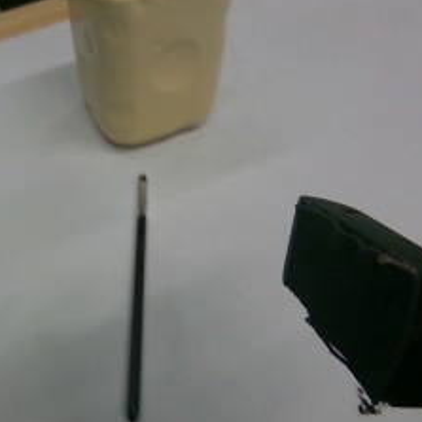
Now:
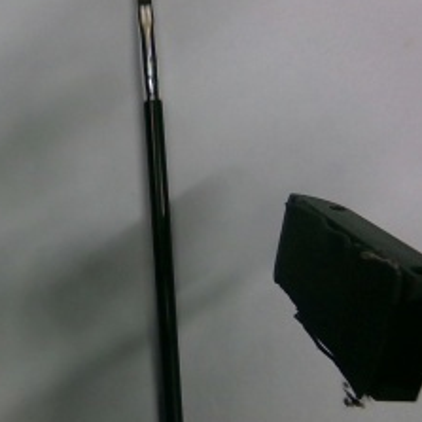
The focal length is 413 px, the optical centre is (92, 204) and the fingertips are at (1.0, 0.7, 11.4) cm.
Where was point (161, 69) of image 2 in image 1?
[150, 206]
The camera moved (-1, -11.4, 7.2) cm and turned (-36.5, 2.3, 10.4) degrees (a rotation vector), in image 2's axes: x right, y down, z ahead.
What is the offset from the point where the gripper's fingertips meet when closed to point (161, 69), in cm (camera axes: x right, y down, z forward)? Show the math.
Match in image 1: (150, 206)
Lens distortion: small
Corrected for the turn = (150, 206) rotated by (36.5, -2.3, -10.4) degrees = (116, -109)
Shift in y = -109 − 69 = -178 px
Pixels from centre = -109 − 204 = -313 px
Depth = (focal length × move down − pixels from centre × move ahead) ÷ shift = (413 × (-11.4) − (-313) × 7.2) ÷ (-178) = (-4708.2 − (-2253.6)) ÷ (-178) = -2454.6 ÷ (-178) = 13.8 cm
Right of the camera = (x − centre x) × depth ÷ focal length = (161 − 92) × 13.8 ÷ 413 = 2.3 cm
Down from the camera = (y − centre y) × depth ÷ focal length = (69 − 204) × 13.8 ÷ 413 = -4.5 cm
From the fingertips = (right, down, depth) − fingertips = (2.3, -4.5, 13.8) − (1.0, 0.7, 11.4) = (1.3, -5.2, 2.4) cm
Is that point where the fingertips would close? no
